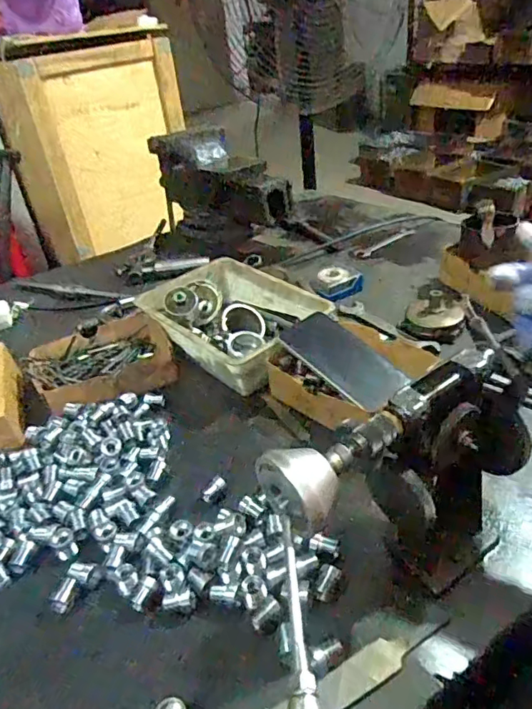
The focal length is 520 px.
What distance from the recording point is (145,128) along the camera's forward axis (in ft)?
7.110

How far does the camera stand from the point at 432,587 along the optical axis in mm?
420

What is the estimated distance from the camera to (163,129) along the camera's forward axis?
2.222m

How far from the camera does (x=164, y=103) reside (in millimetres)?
2219

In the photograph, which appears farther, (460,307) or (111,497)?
(460,307)

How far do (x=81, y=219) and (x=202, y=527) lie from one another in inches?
78.31

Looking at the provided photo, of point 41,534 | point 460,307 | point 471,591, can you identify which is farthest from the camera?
point 460,307

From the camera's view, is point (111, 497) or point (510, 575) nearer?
point (510, 575)

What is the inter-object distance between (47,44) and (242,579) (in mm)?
2142

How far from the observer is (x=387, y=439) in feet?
1.095

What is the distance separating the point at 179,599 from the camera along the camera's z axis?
417mm

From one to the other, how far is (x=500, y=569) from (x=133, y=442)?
1.243 ft

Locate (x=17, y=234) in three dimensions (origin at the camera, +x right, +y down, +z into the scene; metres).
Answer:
(-1.004, -0.484, 2.103)

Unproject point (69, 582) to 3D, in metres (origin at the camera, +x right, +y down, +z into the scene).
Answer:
(-0.167, 0.194, 0.443)

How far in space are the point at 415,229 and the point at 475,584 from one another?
74.1cm

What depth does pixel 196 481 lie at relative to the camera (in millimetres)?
528

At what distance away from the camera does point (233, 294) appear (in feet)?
2.766

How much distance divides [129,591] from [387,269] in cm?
65.1

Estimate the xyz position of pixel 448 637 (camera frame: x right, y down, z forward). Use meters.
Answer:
(0.137, 0.212, 0.390)

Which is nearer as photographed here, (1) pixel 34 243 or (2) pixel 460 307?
(2) pixel 460 307

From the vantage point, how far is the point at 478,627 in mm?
399

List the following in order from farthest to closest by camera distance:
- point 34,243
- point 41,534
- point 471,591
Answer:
point 34,243 > point 41,534 > point 471,591

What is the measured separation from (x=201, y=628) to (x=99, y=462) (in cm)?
22.0
